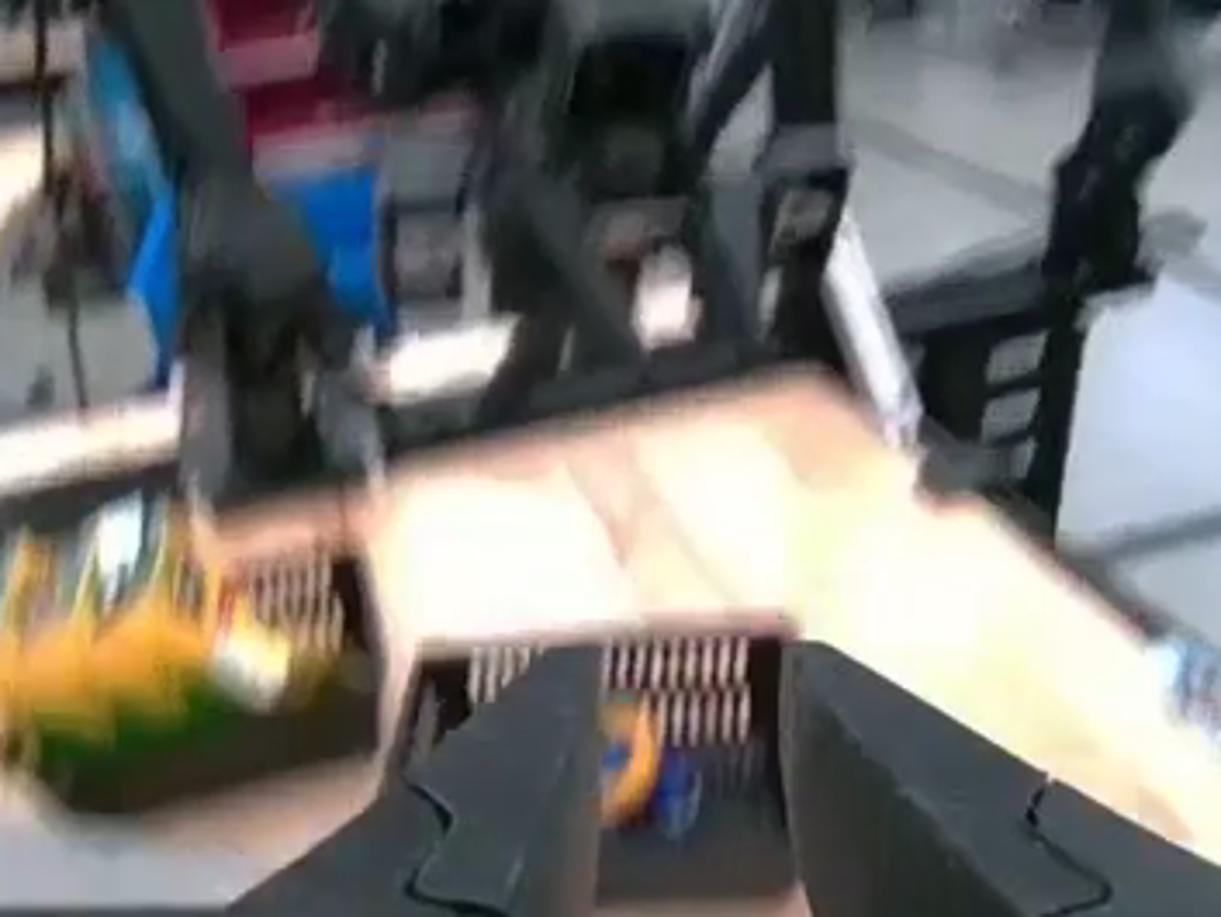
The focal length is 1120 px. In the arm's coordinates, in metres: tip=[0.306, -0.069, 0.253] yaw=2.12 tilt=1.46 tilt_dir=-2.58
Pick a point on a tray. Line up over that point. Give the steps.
Tray: pixel (696, 666)
Where the gripper would land: below the picture
Gap right in the picture: about 0.001 m
Gap up in the picture: about 0.291 m
Picture right, in the arm's axes = (cos(yaw), sin(yaw)) = (cos(2.12), sin(2.12)) = (-0.522, 0.853)
Picture up, in the arm's axes = (-sin(yaw), cos(yaw)) = (-0.853, -0.522)
Move = gap right * picture right + gap up * picture up = 0.001 * (-0.522, 0.853) + 0.291 * (-0.853, -0.522) = (-0.249, -0.151) m
Target = tip + move = (0.306, -0.069) + (-0.249, -0.151) = (0.057, -0.220) m
Length of the move = sqrt((-0.249)^2 + (-0.151)^2) = 0.291 m
Lined up before moving (within 0.02 m)? 0.291 >= 0.02, so no
